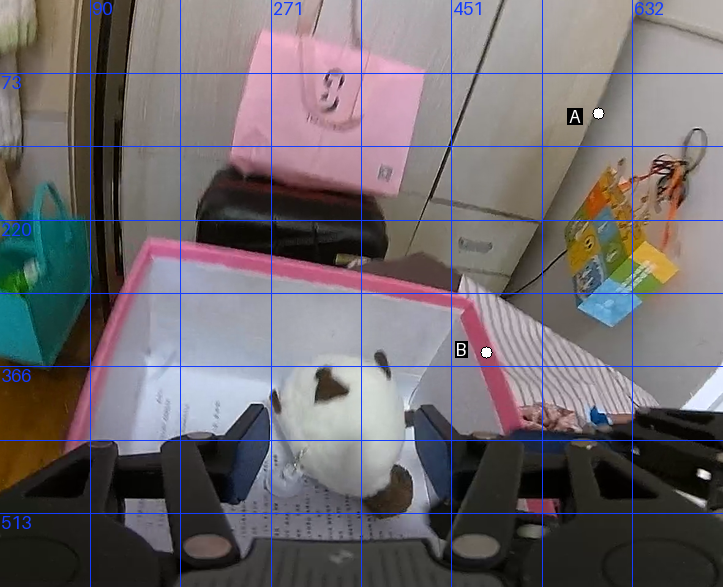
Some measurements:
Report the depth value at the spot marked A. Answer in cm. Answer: 99.4 centimeters
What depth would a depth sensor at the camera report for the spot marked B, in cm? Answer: 26.4 centimeters
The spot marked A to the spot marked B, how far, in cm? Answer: 103.2 centimeters
